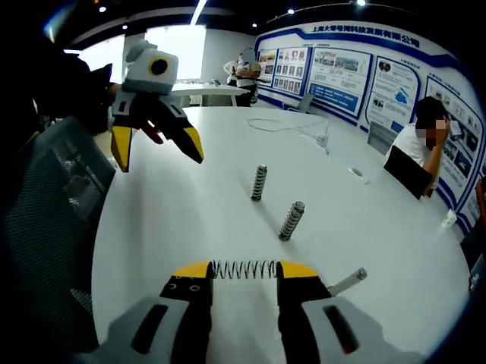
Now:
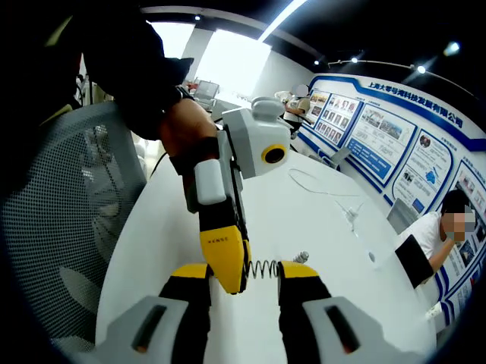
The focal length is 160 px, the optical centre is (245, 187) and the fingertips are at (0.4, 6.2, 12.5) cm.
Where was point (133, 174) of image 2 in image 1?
[103, 169]
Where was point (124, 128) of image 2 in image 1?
[86, 134]
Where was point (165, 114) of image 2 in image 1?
[105, 105]
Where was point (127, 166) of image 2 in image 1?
[96, 164]
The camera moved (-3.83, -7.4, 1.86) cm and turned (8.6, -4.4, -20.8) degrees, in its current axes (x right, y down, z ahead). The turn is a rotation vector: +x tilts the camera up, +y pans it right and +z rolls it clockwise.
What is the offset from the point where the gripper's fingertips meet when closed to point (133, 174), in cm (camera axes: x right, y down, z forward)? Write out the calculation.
In image 1: (103, 169)
Lens distortion: too large to triangulate
Depth ≈ 23.3 cm
Right of the camera ≈ -20.0 cm
Down from the camera ≈ -2.3 cm
Offset = (right, down, depth) − fingertips = (-20.0, -2.3, 23.3) − (0.4, 6.2, 12.5) = (-20.4, -8.5, 10.8) cm
Is that point where the fingertips would close? no
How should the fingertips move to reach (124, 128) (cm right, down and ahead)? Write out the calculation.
In image 1: (86, 134)
Lens distortion: too large to triangulate
Depth ≈ 19.6 cm
Right of the camera ≈ -20.1 cm
Down from the camera ≈ -9.8 cm
Offset = (right, down, depth) − fingertips = (-20.1, -9.8, 19.6) − (0.4, 6.2, 12.5) = (-20.5, -16.0, 7.1) cm
Is that point where the fingertips would close? no
